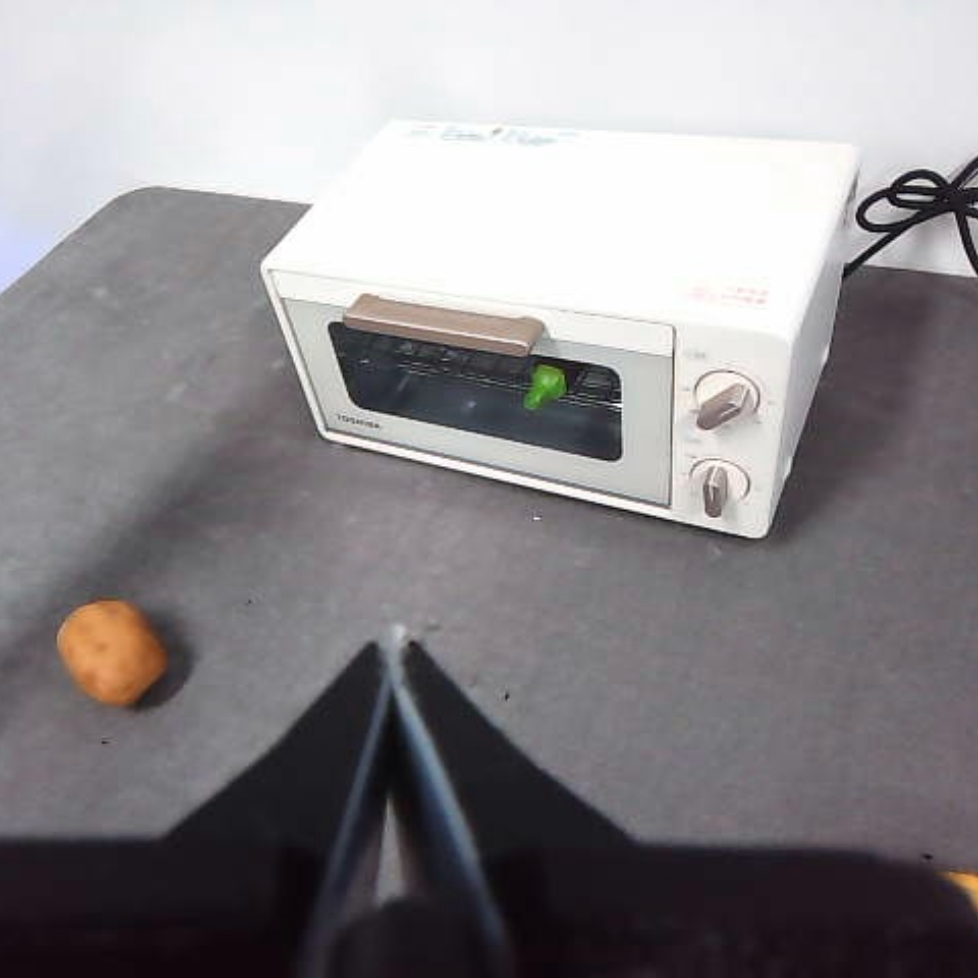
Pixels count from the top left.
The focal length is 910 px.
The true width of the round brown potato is 6.0 centimeters.
